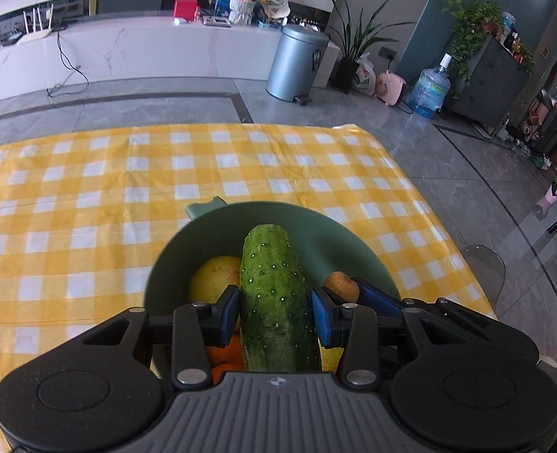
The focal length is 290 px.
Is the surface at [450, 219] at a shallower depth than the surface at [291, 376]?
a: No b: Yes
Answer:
a
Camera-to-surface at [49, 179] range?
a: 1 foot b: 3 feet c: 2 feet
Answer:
a
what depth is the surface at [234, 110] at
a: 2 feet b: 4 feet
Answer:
b
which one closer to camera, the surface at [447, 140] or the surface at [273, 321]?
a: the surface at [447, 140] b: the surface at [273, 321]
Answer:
b
